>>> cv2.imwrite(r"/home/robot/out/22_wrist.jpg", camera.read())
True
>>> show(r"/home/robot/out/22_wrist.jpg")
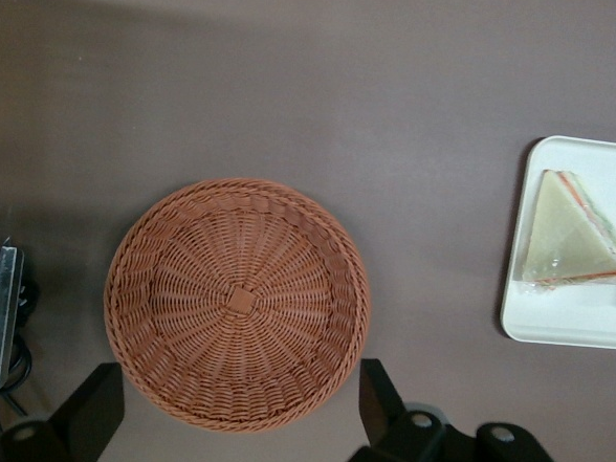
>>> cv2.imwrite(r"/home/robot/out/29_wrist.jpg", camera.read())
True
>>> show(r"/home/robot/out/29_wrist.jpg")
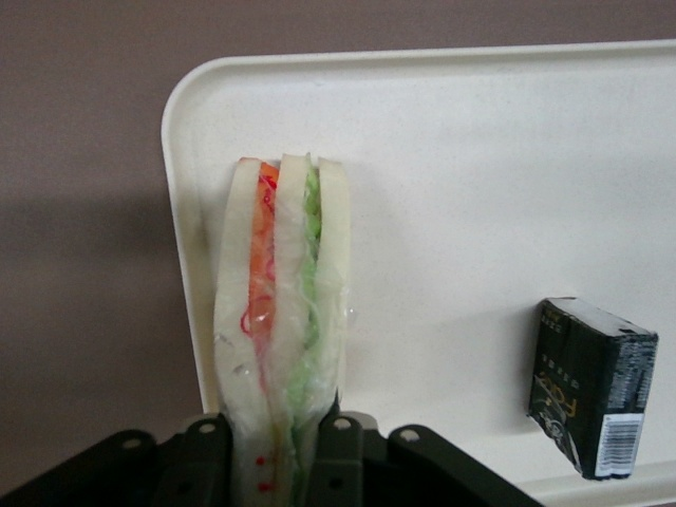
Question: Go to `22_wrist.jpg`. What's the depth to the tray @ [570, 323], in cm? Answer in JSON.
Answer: {"result_cm": 54.3}

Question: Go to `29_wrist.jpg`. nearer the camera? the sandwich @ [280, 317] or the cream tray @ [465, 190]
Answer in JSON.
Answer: {"result": "sandwich"}

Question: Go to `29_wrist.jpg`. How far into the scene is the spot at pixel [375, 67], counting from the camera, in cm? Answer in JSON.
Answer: {"result_cm": 19.5}

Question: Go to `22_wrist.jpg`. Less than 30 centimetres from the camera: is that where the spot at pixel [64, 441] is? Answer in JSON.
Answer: {"result": true}

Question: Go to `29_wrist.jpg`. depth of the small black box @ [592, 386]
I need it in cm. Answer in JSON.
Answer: {"result_cm": 18.2}

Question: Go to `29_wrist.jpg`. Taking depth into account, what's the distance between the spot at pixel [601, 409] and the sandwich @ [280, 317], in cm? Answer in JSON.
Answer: {"result_cm": 15.4}

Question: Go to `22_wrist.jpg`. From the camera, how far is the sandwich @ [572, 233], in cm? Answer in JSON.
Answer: {"result_cm": 52.6}

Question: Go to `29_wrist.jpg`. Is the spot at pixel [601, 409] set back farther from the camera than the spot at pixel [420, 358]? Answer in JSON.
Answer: {"result": false}

